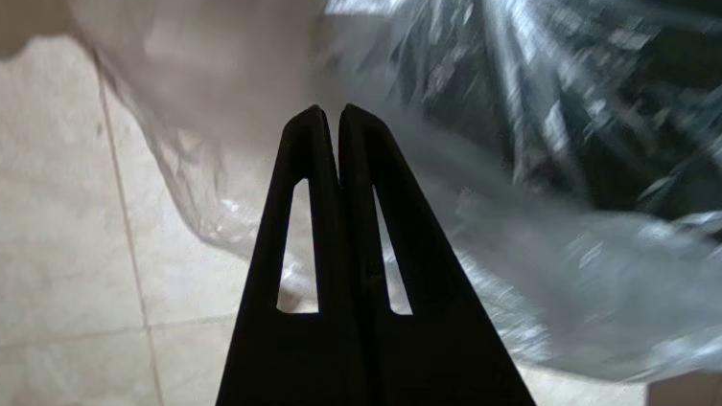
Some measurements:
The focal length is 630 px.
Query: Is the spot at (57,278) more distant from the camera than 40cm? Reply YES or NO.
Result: YES
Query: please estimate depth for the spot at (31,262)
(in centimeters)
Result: About 50.0cm.
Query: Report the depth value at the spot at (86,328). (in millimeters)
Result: It's roughly 544mm from the lens.
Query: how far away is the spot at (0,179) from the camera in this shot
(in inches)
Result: 18.1in.
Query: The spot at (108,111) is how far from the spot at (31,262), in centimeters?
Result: Best guess: 15.3cm.
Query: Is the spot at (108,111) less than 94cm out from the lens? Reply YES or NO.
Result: YES
